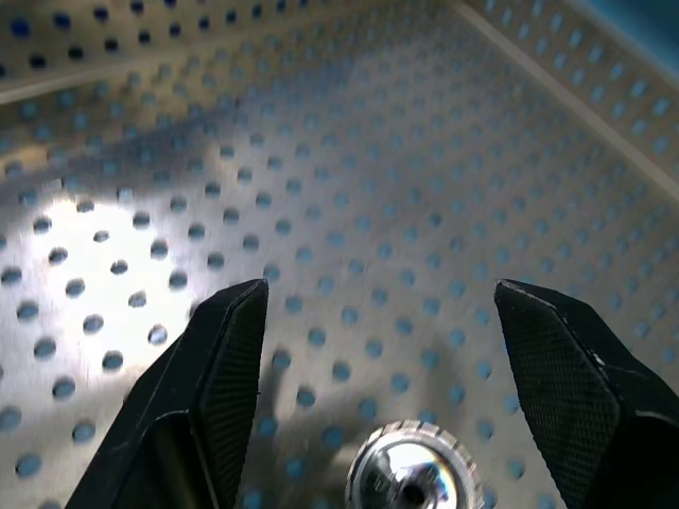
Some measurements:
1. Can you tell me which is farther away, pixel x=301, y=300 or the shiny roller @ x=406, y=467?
pixel x=301, y=300
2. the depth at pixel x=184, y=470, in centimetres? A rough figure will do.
6 centimetres
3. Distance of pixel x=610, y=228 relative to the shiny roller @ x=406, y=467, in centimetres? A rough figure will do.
18 centimetres
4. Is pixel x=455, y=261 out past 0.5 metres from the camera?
no
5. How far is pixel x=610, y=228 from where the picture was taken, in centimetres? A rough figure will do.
22 centimetres
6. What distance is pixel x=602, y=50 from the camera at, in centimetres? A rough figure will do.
24 centimetres
